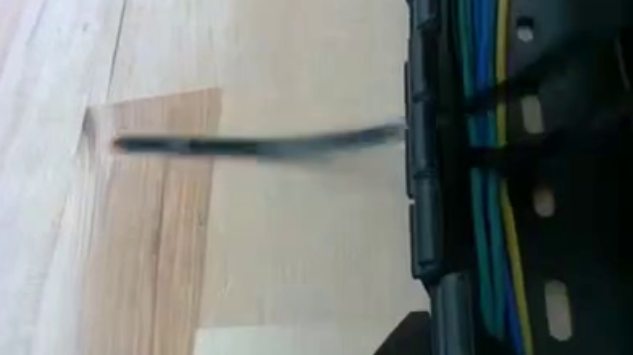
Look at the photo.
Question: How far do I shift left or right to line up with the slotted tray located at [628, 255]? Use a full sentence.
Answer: The TCP must translate sideways to align with the slotted tray located at [628, 255], by 4.0 centimetres right.

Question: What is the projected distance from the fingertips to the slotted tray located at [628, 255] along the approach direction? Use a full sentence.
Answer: Ignoring sideways offset, the slotted tray located at [628, 255] is ahead of the fingertips along the approach axis by 0.6 centimetres.

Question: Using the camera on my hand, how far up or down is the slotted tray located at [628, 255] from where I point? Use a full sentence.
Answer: In the tool frame, the up-or-down offset from the tool line to the slotted tray located at [628, 255] is 1.6 centimetres up.

